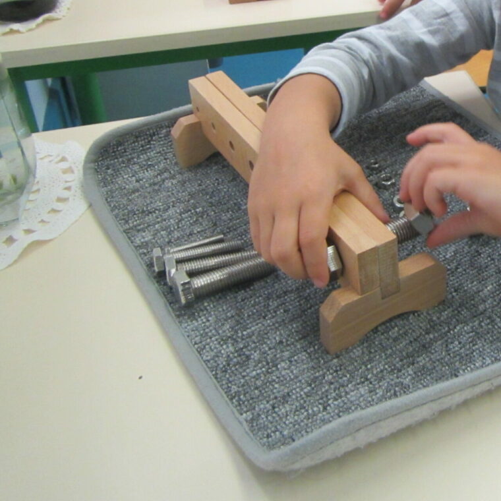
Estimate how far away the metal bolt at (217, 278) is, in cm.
49.9
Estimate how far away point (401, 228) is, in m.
0.493
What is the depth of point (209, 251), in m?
0.541
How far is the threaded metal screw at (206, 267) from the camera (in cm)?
52.2
